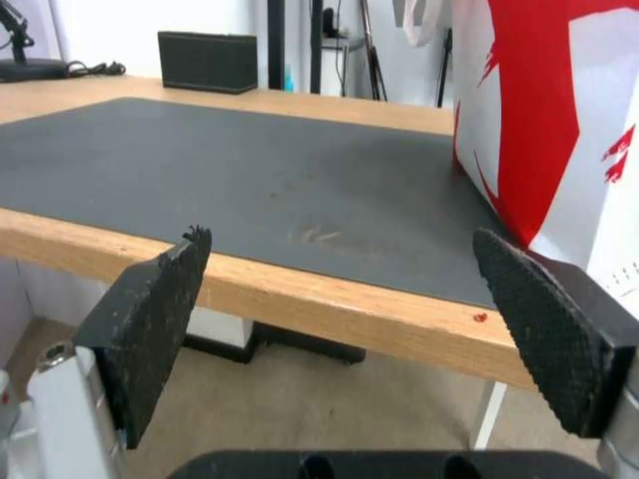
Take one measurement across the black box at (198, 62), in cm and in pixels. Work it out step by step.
Real size ≈ 22.4 cm
Edge pixels: (160, 60), (256, 65)
Size in the image = √((256 - 160)² + (65 - 60)²) = 96 px
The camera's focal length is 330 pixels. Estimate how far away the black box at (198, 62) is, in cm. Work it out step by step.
Distance = focal length · real size / size in the image = 330 · 22.4 / 96 = 77.0 cm
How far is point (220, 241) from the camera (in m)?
0.262
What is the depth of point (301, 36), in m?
1.483
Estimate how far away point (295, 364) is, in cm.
122.0
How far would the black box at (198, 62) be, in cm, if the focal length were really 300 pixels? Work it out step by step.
Distance = focal length · real size / size in the image = 300 · 22.4 / 96 = 70.0 cm
